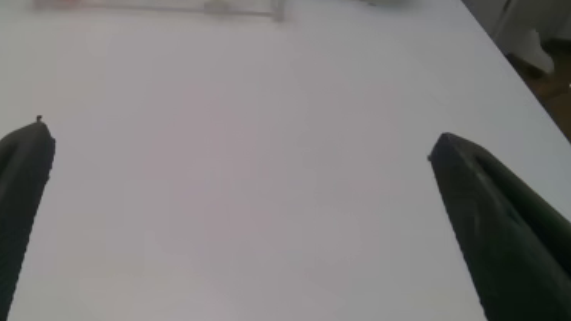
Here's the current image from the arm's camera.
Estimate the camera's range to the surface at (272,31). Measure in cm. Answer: 46.4 cm
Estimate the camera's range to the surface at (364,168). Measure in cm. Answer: 34.7 cm
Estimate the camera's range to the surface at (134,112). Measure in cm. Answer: 35.2 cm
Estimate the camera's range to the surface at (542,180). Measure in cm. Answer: 36.4 cm
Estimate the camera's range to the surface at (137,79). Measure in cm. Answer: 38.2 cm
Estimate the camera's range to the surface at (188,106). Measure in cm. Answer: 36.7 cm
